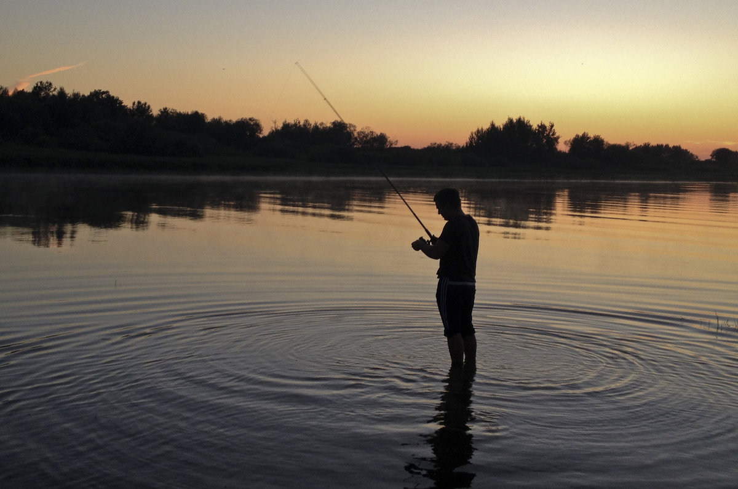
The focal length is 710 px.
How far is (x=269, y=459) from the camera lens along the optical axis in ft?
16.0

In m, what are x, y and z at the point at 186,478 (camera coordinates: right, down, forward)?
(-1.17, 1.50, 4.57)

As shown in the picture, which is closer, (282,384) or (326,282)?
(282,384)

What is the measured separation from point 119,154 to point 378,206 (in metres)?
46.3

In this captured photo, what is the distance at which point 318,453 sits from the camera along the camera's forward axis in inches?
197

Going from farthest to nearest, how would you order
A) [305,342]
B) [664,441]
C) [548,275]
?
[548,275] > [305,342] > [664,441]

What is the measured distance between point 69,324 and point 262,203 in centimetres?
2283

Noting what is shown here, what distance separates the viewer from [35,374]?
6543 mm

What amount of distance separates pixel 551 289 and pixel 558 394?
6068 mm

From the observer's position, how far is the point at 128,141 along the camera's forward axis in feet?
237

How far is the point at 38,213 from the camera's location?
2309 cm

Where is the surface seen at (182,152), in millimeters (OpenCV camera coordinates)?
(-18997, -9326, 72750)

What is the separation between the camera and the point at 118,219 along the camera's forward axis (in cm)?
2202

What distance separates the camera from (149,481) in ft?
14.8

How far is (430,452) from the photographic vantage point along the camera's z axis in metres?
5.12

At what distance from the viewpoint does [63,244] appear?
52.4 ft

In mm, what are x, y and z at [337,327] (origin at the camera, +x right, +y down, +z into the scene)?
(-390, 1042, 8969)

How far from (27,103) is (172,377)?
79.3m

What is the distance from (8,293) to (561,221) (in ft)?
66.9

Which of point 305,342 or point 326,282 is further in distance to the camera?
point 326,282

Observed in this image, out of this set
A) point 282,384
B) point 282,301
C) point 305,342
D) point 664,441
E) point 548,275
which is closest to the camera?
point 664,441

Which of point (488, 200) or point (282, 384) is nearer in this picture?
point (282, 384)

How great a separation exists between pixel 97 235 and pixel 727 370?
14818 mm
